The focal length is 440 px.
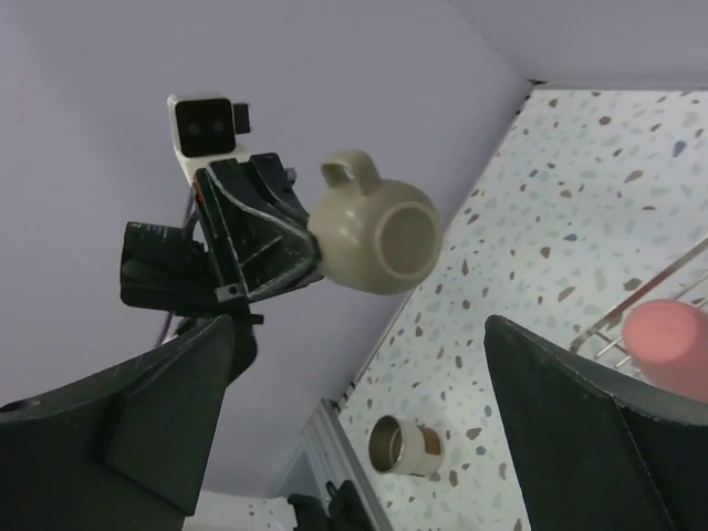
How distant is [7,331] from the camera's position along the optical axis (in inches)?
24.78

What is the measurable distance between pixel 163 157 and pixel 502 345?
0.62 m

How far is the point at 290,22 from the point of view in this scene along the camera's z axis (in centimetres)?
61.5

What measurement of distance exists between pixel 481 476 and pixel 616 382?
0.53 metres

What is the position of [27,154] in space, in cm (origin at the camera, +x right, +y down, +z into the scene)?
(-43.7, -15.3, 55.9)

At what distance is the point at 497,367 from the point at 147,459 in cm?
9.8

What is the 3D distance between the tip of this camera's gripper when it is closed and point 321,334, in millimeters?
703

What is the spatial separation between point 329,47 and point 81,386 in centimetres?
66.7

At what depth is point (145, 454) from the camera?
9.1cm

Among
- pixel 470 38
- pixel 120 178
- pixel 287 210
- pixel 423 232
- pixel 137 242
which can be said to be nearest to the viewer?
pixel 423 232

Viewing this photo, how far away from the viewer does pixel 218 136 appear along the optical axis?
0.32 metres

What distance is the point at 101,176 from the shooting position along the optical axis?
0.60 m

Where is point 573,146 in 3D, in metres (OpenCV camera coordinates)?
(0.307, -0.183, 0.629)

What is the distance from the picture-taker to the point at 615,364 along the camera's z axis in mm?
470

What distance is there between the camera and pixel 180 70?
58.8 cm

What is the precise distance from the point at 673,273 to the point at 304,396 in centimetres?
66.7

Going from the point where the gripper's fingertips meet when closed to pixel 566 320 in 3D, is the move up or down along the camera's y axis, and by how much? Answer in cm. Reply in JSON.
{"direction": "down", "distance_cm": 4.2}

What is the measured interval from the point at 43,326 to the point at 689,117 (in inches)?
36.03

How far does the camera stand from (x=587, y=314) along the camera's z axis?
0.52m

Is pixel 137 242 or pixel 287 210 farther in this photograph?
pixel 137 242

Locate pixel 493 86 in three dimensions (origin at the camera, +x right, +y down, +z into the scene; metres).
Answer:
(0.235, -0.332, 0.774)

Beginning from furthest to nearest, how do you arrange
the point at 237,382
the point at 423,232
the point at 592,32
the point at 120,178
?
the point at 237,382, the point at 120,178, the point at 592,32, the point at 423,232

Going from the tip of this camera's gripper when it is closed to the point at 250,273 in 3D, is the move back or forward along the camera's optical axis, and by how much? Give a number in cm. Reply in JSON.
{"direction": "forward", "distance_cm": 12.1}

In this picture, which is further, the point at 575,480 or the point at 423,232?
the point at 423,232

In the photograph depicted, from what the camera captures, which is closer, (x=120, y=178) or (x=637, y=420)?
(x=637, y=420)

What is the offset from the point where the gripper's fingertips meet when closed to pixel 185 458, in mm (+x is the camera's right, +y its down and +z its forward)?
(-44, 30, -39)

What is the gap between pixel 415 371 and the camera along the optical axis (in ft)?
2.37
